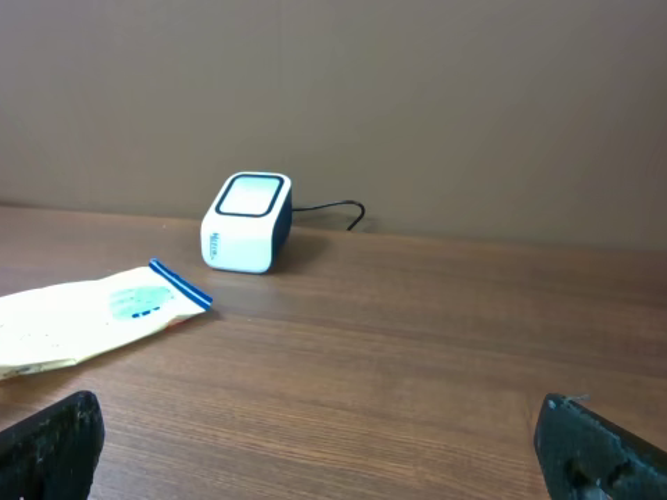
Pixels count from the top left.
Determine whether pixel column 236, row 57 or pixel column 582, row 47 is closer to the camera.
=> Pixel column 582, row 47
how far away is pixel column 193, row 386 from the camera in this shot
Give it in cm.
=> 35.8 centimeters
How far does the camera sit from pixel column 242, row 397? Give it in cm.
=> 34.9 centimeters
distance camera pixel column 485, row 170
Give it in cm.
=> 57.4 centimeters
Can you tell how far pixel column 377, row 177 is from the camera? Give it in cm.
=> 60.7 centimeters
